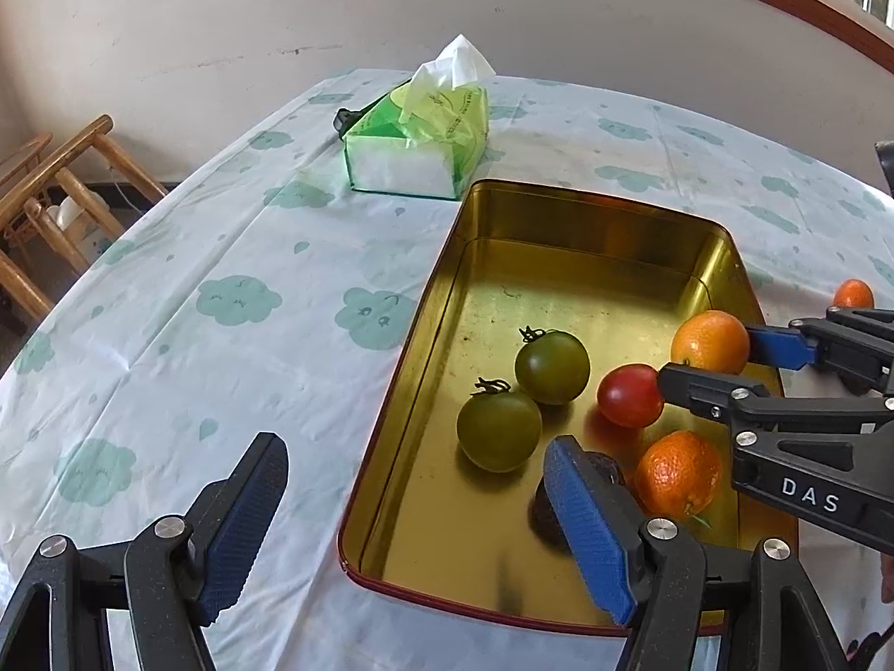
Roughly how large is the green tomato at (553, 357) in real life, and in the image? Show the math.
Actual size: about 3.5 cm
Edge pixels: (546, 403), (558, 331)
Size in pixels = sqrt((558 - 546)^2 + (403 - 331)^2) = 73 px
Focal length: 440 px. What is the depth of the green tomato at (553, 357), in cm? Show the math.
Depth = focal length * actual size / size in pixels = 440 * 3.5 / 73 = 21.1 cm
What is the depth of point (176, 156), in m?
1.353
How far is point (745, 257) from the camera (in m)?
0.276
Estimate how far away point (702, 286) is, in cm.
25.4
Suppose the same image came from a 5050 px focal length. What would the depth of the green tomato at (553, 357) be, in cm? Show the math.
Depth = focal length * actual size / size in pixels = 5050 * 3.5 / 73 = 242.1 cm
